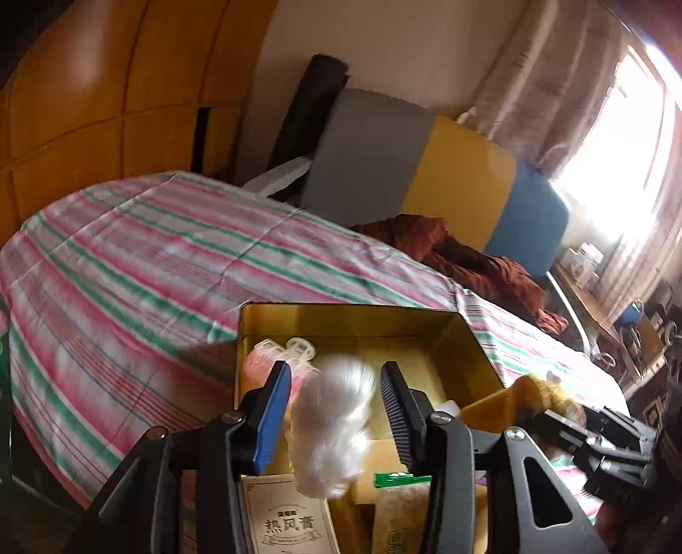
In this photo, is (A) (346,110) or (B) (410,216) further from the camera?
(A) (346,110)

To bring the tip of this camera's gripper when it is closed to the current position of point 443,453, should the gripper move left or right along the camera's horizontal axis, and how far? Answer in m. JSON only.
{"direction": "right", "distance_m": 0.031}

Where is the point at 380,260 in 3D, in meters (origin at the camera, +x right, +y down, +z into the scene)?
(0.083, -0.069, 0.474)

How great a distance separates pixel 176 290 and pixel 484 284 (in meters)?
0.647

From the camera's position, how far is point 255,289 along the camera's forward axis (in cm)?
33.8

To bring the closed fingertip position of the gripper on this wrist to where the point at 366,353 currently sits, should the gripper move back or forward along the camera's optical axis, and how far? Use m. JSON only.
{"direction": "forward", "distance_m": 0.180}

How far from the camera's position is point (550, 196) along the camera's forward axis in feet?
2.623

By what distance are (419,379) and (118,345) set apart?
357mm

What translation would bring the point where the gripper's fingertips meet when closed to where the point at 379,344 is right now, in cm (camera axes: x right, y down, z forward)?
(5.6, 2.5, 19.4)

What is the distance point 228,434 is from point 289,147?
114.5cm

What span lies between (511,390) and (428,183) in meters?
0.887

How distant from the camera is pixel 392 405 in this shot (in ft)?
0.313

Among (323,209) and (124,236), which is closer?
(124,236)

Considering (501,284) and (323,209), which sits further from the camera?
(323,209)

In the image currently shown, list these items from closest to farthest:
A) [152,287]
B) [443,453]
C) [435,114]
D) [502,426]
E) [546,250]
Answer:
[443,453] < [502,426] < [152,287] < [435,114] < [546,250]

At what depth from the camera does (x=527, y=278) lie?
2.013 feet

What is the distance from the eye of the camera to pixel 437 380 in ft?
1.003

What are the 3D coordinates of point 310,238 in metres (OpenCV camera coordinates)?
(-0.044, -0.108, 0.465)

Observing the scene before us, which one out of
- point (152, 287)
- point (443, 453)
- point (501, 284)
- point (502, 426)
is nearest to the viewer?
point (443, 453)

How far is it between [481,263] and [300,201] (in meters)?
0.736

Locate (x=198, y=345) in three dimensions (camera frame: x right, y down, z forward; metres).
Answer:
(-0.147, 0.052, 0.253)

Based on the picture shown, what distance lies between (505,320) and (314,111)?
103.0 cm

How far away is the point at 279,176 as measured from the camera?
0.724 metres

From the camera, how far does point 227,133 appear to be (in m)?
1.018

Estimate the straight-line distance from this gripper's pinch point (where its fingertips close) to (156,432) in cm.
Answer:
9.0

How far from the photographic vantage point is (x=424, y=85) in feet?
2.817

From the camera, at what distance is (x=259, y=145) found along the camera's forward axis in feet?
3.920
